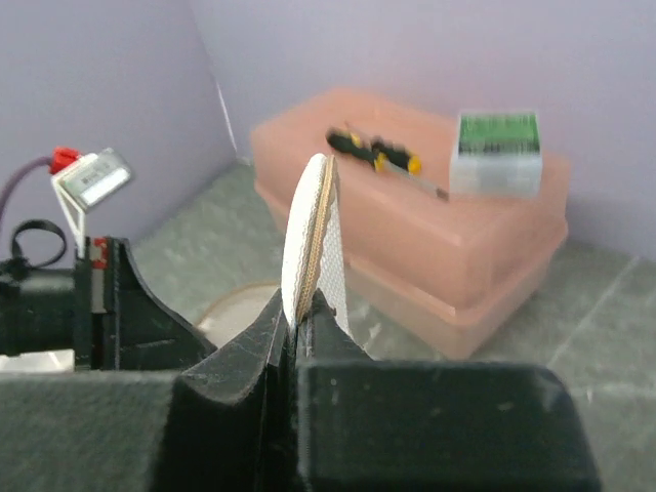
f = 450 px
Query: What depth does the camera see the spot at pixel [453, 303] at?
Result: Somewhere near 478 mm.
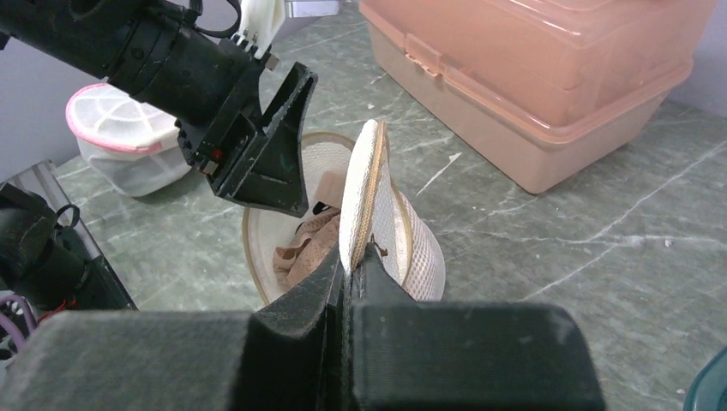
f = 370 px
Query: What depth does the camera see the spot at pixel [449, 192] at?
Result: Somewhere near 482 mm.
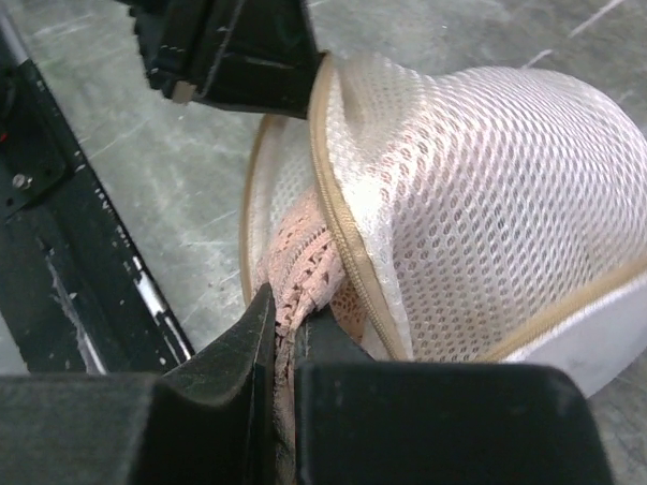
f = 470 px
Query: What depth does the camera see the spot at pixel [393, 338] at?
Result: Somewhere near 129 mm.
